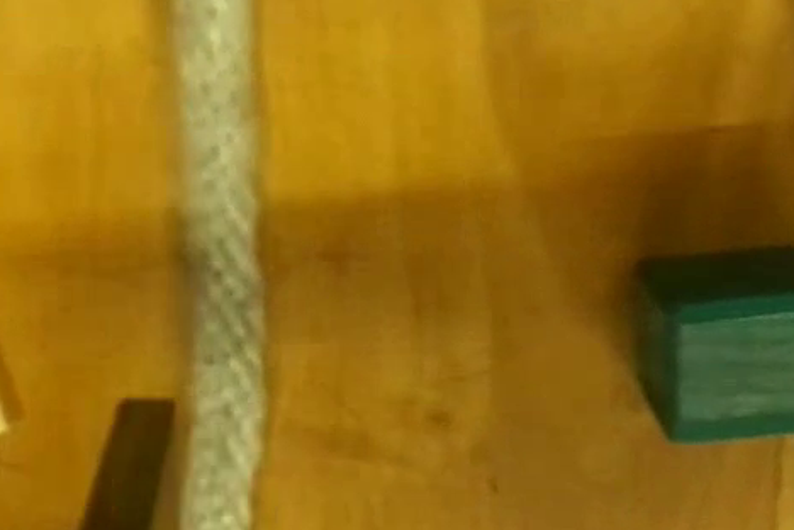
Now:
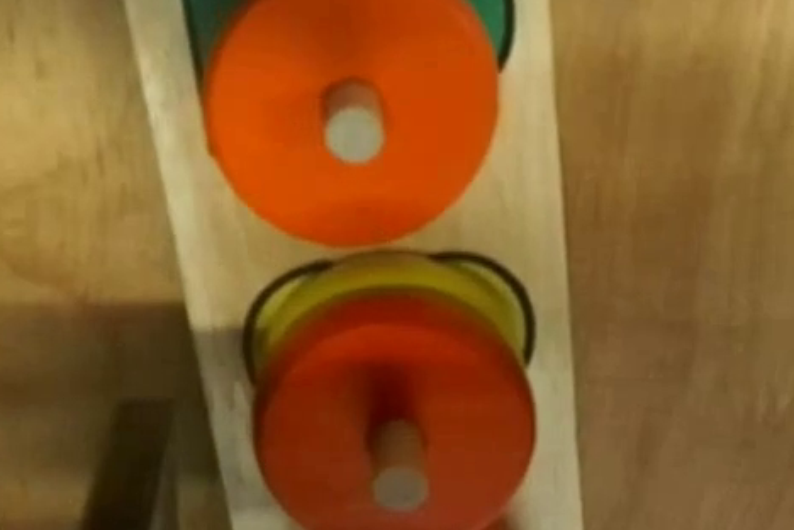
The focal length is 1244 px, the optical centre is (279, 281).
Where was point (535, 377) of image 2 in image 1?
out of view
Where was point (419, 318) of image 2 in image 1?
out of view
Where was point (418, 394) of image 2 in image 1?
out of view
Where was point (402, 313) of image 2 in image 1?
out of view
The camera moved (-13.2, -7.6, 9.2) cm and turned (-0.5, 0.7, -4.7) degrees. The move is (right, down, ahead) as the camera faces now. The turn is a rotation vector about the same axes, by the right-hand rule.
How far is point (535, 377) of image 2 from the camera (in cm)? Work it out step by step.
Match in image 1: out of view, so can't triangulate
Depth by eye ≈ 18.4 cm
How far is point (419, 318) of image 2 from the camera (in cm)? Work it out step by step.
Match in image 1: out of view, so can't triangulate
Depth by eye ≈ 15.4 cm
